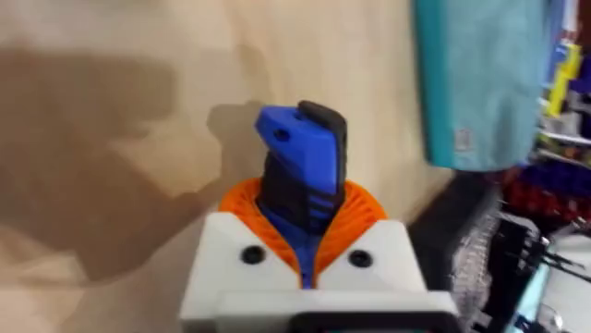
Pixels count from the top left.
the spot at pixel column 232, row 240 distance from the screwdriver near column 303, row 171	47 mm
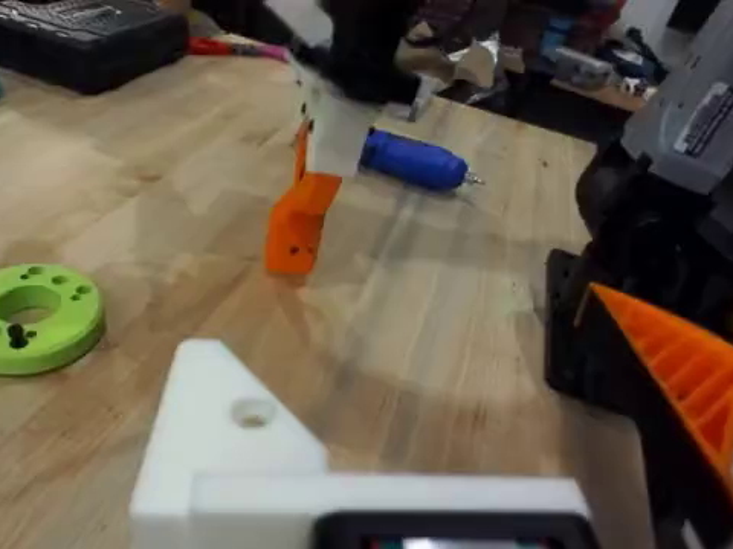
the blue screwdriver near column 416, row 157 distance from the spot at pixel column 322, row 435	371 mm
